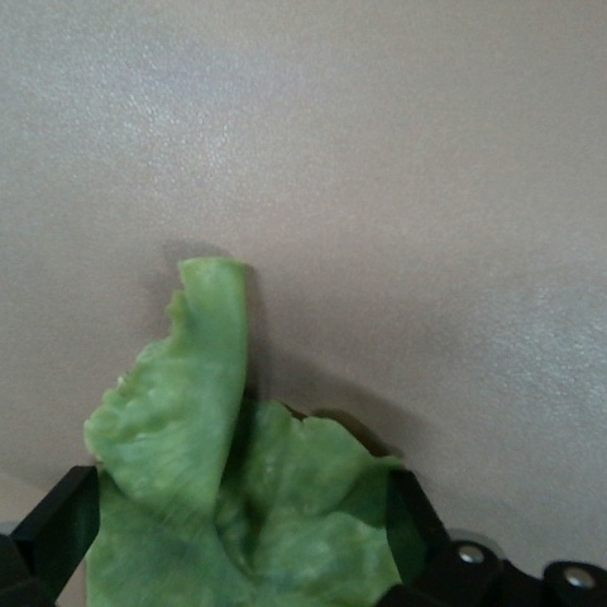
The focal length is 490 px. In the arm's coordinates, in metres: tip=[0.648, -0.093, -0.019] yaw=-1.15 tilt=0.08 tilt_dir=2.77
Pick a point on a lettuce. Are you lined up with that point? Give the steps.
Lettuce: at (238, 502)
Going straight down, the gripper lands at: (243, 494)
Gap right in the image ≈ 0.001 m
Gap up in the image ≈ 0.006 m
Image right, in the arm's axes = (cos(yaw), sin(yaw)) = (cos(-1.15), sin(-1.15)) = (0.408, -0.913)
Image up, in the arm's axes = (-sin(yaw), cos(yaw)) = (0.913, 0.408)
Move = gap right · image right + gap up · image up = 0.001 · (0.408, -0.913) + 0.006 · (0.913, 0.408) = (0.006, 0.002) m
Target = tip + move = (0.648, -0.093) + (0.006, 0.002) = (0.654, -0.091) m
Length of the move = √(0.006² + 0.002²) = 0.006 m
Lined up (within 0.02 m)? 0.006 < 0.02, so yes
